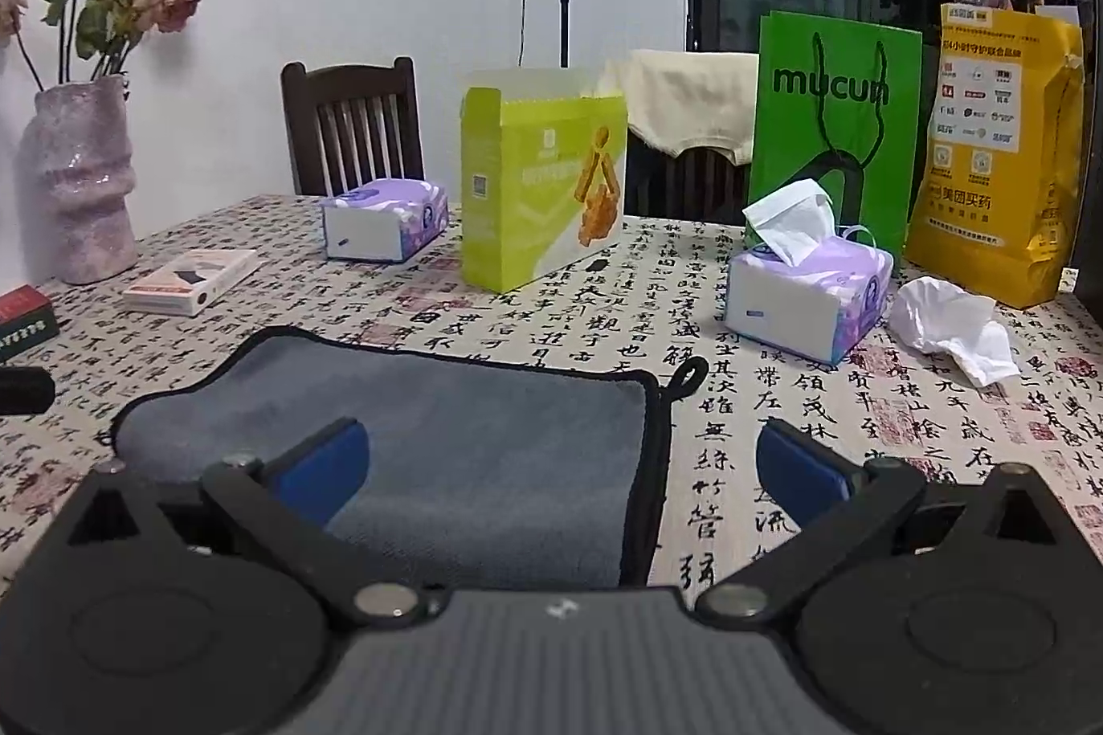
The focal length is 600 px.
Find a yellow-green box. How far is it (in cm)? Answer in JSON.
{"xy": [543, 148], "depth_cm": 52.9}
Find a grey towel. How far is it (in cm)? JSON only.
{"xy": [507, 478], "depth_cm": 26.6}
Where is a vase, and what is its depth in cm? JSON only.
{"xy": [79, 130], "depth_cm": 49.2}
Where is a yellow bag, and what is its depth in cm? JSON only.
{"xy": [994, 221], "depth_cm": 50.5}
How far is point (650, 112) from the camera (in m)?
1.405
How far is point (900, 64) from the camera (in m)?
0.514
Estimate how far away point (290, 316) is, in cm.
48.4
